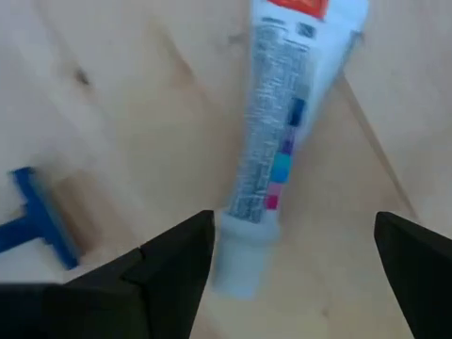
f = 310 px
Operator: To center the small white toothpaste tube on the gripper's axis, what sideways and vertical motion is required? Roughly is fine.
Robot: Right: 0.00 m; up: 0.06 m.
